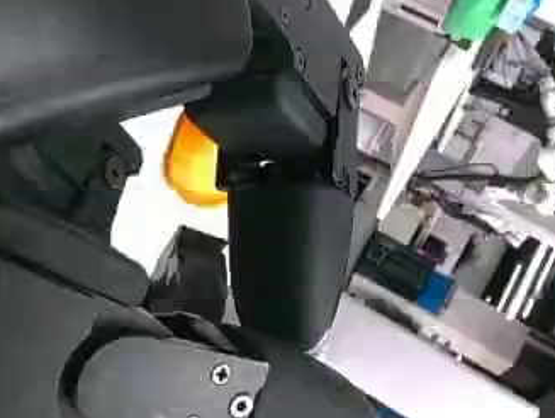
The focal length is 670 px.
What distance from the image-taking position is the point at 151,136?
1.400 feet

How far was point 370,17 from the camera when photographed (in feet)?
2.551

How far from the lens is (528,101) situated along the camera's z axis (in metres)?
2.442

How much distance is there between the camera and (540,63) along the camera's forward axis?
2167 mm

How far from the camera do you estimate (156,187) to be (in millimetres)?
469

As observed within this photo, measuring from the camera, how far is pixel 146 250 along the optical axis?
19.87 inches

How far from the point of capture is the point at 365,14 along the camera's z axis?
0.754 m

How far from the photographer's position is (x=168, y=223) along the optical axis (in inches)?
20.41
